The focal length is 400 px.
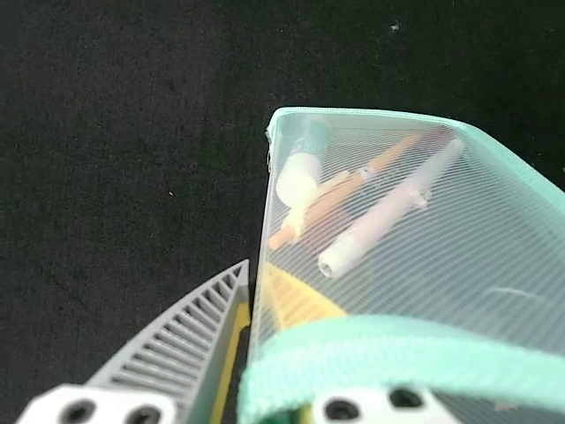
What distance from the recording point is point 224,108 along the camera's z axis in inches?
9.94

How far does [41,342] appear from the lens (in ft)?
0.85

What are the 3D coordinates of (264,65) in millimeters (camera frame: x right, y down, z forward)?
(-11, -91, 251)

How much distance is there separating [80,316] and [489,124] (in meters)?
0.28

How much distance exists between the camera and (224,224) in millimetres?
250

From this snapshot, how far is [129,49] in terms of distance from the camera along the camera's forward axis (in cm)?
26.0

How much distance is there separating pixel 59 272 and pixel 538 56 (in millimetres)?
323

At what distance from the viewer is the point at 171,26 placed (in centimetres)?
25.8

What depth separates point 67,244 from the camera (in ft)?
0.85

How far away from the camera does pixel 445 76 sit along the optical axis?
9.41 inches

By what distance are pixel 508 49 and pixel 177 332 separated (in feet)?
0.81

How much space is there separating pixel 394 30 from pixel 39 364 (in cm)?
30.8

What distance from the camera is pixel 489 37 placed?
23.7 cm

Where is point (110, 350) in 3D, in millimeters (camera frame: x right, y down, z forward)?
(-109, 89, 255)
